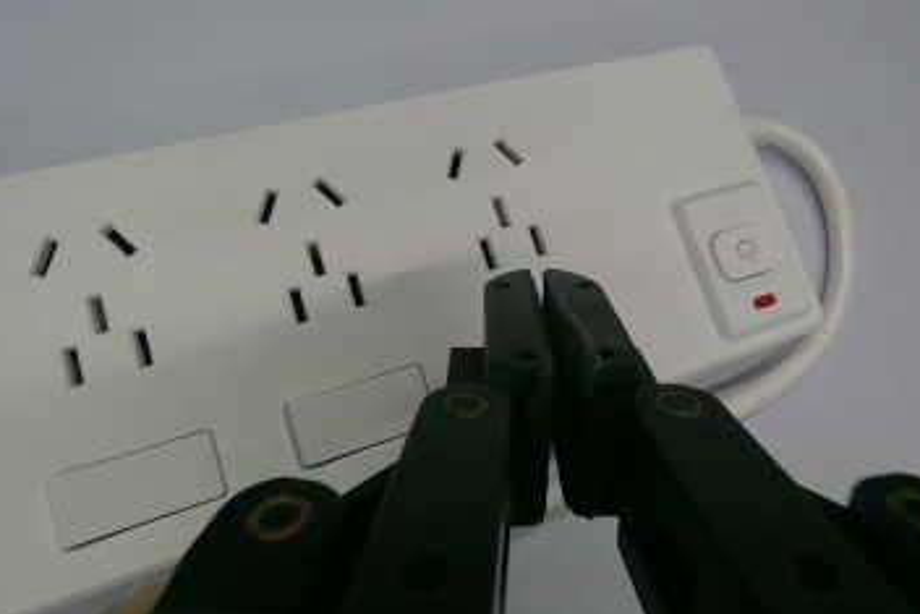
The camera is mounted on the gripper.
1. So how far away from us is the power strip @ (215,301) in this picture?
Somewhere near 11.9 centimeters.
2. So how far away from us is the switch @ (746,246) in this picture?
Somewhere near 14.3 centimeters.
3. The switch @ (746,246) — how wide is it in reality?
Something like 1.3 centimeters.
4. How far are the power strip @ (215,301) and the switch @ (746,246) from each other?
12.5 centimeters
